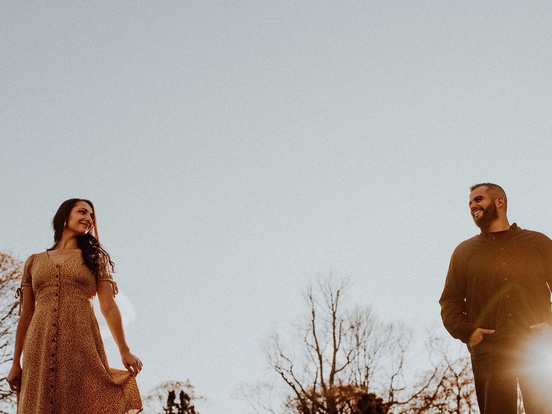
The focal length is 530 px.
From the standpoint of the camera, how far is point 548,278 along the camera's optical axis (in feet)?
11.8

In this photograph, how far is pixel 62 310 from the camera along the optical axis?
11.2 feet

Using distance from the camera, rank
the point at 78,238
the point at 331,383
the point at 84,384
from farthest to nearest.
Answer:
the point at 331,383, the point at 78,238, the point at 84,384

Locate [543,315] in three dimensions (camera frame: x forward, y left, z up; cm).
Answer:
(347, -174, -71)

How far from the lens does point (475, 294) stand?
3.65 meters

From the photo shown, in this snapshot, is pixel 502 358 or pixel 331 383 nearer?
pixel 502 358

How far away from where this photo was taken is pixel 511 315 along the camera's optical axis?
3.42m

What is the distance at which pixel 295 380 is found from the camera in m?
24.8

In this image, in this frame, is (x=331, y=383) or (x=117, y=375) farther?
(x=331, y=383)

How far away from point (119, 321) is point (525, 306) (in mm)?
2672

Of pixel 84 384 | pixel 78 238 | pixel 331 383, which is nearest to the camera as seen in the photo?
pixel 84 384

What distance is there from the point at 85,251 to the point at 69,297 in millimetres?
347

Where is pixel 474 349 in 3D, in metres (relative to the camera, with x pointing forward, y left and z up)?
(3.53, -1.32, -0.94)

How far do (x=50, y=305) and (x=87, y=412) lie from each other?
734 mm

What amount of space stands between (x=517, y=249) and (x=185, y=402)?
3373 centimetres

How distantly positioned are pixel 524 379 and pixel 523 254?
827 millimetres

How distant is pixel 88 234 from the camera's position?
383 cm

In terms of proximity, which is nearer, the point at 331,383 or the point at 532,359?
the point at 532,359

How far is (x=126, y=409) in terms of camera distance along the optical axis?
10.7 feet

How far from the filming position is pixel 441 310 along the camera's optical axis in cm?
376

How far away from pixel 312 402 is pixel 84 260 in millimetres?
21608

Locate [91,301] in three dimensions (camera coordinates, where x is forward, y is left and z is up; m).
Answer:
(3.58, 1.25, -0.63)

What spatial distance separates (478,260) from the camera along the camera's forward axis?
3.70m
